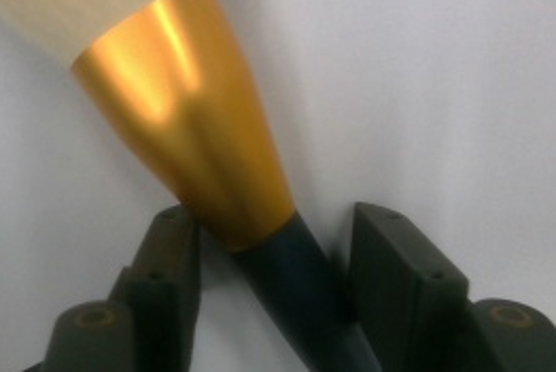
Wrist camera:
**Question:** Pushing the copper ferrule from its right side in the image, would it travel toward the edge or the middle of the photo? Format: JSON
**Answer:** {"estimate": "the edge"}

**Question:** To centre the copper ferrule in the frame, would a left or right pan of the camera help? Format: JSON
**Answer:** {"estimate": "left"}

